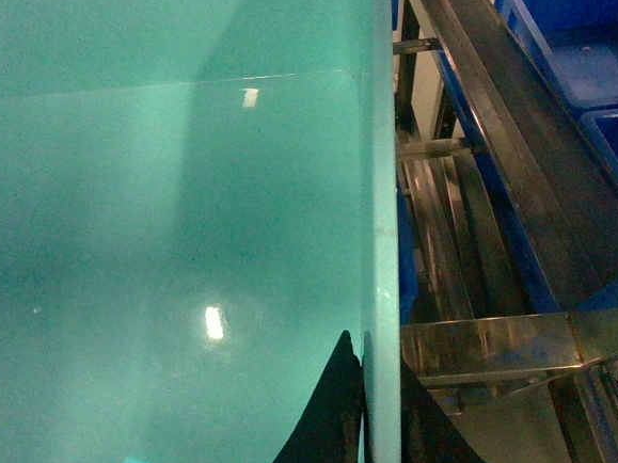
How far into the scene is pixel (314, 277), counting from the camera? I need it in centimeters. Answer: 16.8 cm
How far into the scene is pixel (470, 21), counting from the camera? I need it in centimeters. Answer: 57.2 cm
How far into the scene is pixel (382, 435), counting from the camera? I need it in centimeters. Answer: 6.9 cm
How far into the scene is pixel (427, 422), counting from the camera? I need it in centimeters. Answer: 7.0 cm
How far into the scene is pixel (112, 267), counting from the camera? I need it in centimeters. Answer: 18.2 cm
